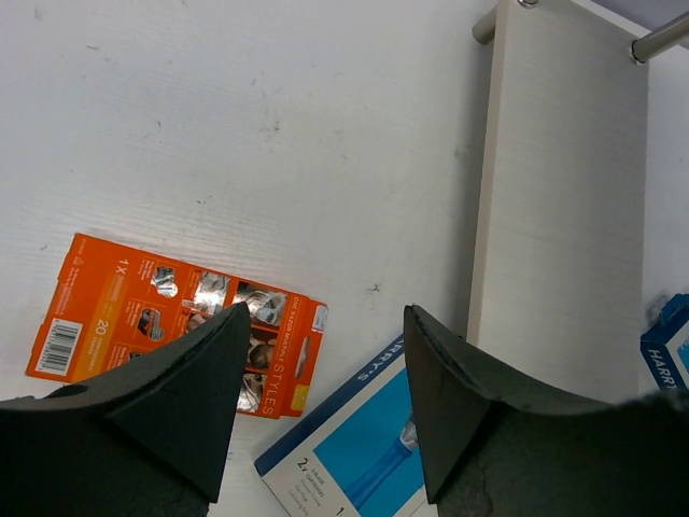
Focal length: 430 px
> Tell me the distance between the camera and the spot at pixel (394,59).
Approx. 0.423 m
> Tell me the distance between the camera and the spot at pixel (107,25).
Approx. 0.331 m
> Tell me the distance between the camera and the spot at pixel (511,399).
Approx. 0.070 m
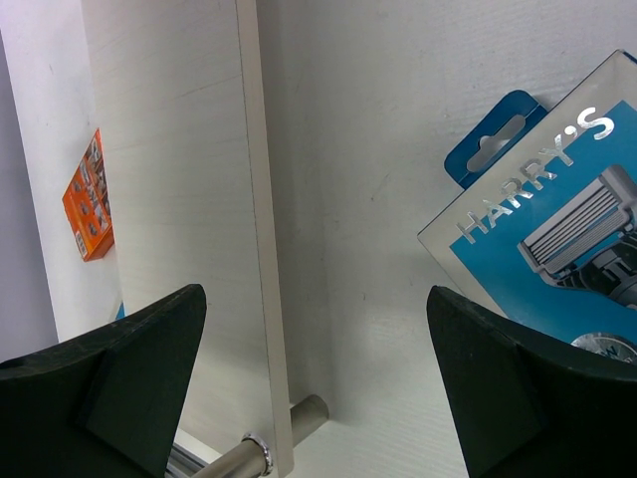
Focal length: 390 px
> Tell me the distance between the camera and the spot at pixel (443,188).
Approx. 0.226 m
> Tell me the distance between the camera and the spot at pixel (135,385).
Approx. 0.094 m
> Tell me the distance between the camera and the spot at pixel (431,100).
Approx. 0.222 m
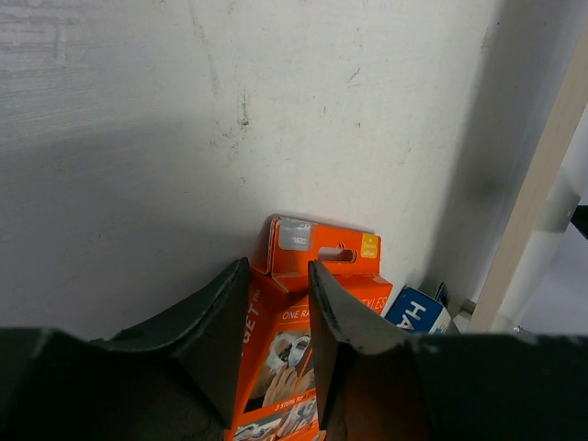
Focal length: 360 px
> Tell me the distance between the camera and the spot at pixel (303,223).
Approx. 0.160 m
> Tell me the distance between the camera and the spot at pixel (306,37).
Approx. 0.129 m
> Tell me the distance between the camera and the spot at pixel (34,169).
Approx. 0.088 m
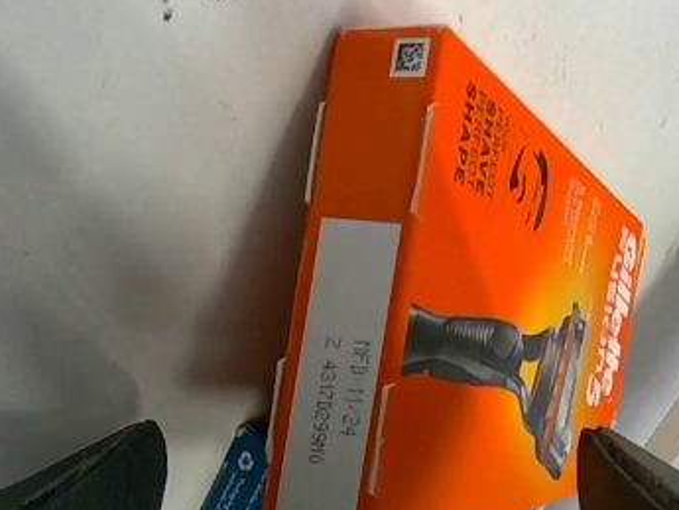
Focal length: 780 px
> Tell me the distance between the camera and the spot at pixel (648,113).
Approx. 0.299 m
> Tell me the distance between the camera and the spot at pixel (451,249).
Approx. 0.148 m
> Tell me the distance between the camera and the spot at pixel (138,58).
Approx. 0.124 m
